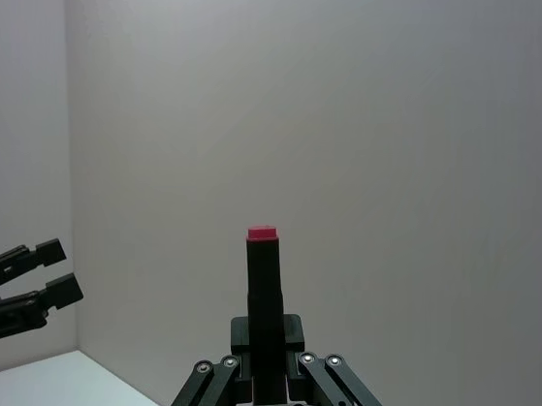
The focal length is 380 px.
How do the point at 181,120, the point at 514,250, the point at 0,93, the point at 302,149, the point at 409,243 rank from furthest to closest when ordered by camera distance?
the point at 0,93
the point at 181,120
the point at 302,149
the point at 409,243
the point at 514,250

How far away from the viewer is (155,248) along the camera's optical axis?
24.83 inches

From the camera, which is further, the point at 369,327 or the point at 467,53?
the point at 369,327

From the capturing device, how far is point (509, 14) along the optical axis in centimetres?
27.2

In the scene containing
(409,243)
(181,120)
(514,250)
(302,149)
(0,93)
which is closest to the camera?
(514,250)

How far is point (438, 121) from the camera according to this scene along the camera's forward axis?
306mm

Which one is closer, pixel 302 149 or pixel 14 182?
pixel 302 149

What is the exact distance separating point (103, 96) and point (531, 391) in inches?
31.13

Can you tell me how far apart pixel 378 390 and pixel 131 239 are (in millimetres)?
507

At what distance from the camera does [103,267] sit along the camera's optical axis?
786 millimetres

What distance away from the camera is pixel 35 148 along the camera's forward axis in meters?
0.840

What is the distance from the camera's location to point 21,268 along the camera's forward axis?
0.289 meters

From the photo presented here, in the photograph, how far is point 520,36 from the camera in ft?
0.879

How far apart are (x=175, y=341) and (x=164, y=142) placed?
1.040ft

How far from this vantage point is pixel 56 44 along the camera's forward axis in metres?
0.848

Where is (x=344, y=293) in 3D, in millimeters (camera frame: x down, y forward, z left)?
(87, 368, -71)

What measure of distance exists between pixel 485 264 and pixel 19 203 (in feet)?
2.974

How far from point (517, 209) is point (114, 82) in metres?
0.685

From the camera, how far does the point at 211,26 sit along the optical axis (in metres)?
0.511

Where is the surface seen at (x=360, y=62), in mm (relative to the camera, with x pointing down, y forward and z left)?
(-128, 353, -81)

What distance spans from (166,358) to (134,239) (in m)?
0.215

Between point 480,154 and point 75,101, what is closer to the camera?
point 480,154

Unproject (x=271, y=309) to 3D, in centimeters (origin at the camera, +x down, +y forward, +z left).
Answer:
(4.0, 14.1, 0.0)
